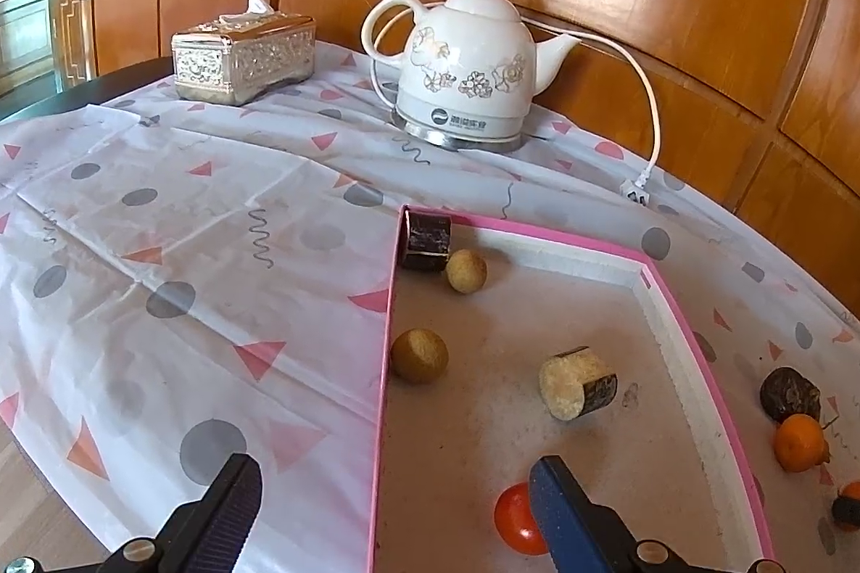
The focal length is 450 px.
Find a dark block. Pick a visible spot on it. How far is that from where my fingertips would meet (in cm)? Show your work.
Where the fingertips would meet: pixel (392, 456), depth ≈ 13.1 cm
Dark block: pixel (427, 241), depth ≈ 24.8 cm
Ahead = object depth - fingertip depth = 24.8 - 13.1 = 11.7 cm
Right of the fingertips ≈ 1.9 cm
Down from the fingertips ≈ -9.0 cm
Distance = sqrt(ahead^2 + right^2 + down^2) = sqrt(11.7^2 + 1.9^2 + (-9.0)^2) = 14.9 cm
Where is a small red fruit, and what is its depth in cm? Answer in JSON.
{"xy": [515, 521], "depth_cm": 15.3}
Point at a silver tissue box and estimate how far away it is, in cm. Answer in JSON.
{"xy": [244, 58], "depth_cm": 42.2}
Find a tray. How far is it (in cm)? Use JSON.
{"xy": [663, 367], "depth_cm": 24.7}
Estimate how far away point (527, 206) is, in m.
0.35
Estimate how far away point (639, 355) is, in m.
0.25
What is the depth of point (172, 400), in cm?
18.7
